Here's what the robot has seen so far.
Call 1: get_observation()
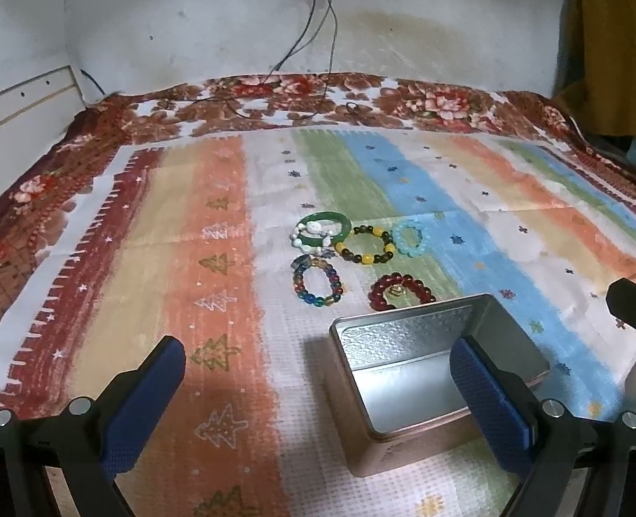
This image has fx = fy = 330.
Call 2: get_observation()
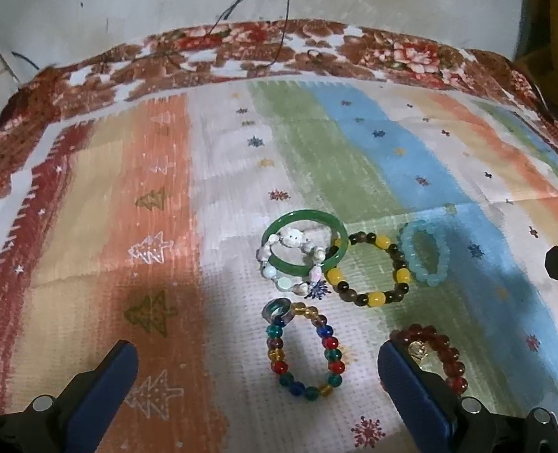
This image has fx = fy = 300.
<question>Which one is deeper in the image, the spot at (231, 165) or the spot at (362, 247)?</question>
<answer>spot at (231, 165)</answer>
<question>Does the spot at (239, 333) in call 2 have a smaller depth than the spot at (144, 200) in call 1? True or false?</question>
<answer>true</answer>
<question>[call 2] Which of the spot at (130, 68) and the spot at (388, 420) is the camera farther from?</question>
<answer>spot at (130, 68)</answer>
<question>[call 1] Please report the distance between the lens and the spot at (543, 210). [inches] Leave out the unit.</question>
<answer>20.5</answer>
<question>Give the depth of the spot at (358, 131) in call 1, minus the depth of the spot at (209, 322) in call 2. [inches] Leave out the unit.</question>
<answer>22.7</answer>
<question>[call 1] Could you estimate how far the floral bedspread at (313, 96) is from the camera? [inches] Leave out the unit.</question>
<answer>38.1</answer>
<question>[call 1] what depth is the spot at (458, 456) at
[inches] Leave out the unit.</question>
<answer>7.7</answer>
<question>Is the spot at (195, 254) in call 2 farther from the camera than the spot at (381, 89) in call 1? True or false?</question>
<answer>false</answer>
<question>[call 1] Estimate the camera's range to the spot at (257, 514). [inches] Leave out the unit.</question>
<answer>6.4</answer>
